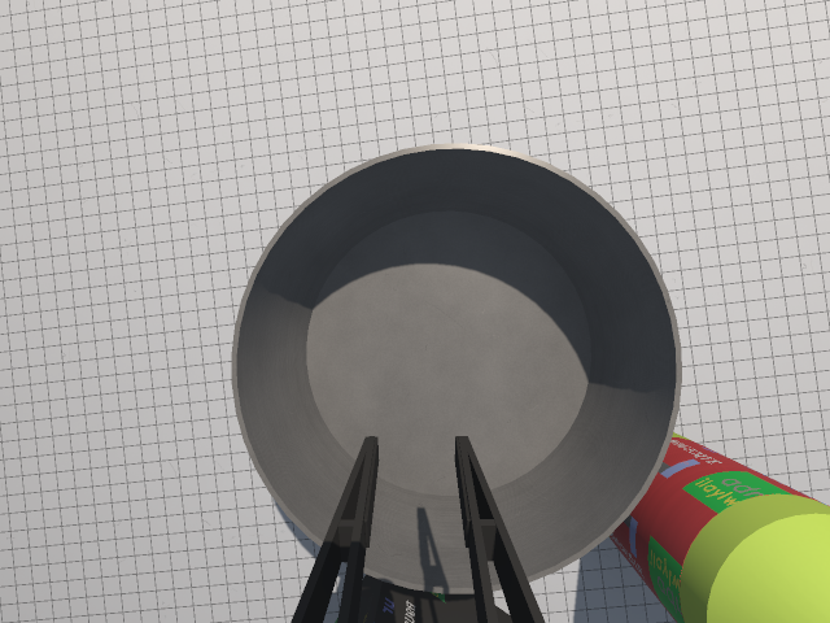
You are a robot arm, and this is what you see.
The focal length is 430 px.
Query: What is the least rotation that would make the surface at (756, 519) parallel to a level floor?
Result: About 90 degrees.
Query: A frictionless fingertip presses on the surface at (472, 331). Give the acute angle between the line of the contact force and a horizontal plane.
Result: About 90 degrees.
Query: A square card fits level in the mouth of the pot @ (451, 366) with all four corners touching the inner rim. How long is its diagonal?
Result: About 147 mm.
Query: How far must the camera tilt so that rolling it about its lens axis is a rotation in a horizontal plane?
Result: About 3 degrees.
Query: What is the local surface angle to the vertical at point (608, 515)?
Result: About 1 degree.
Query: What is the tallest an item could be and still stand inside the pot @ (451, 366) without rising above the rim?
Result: About 58 mm.
